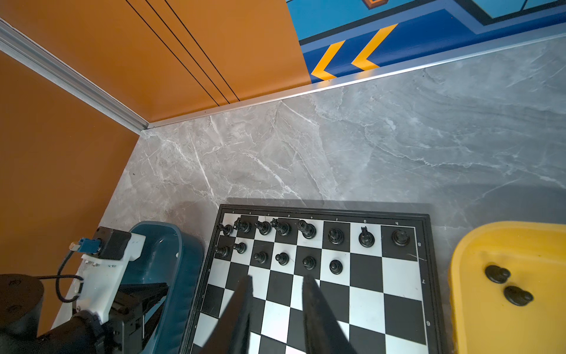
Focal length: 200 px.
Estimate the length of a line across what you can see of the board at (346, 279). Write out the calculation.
Physical size ≈ 31.8 cm
Edge pixels: (200, 279), (437, 279)
Apparent size = 437 - 200 = 237 px
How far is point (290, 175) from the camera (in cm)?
35.6
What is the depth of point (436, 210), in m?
0.25
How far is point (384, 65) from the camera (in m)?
0.39
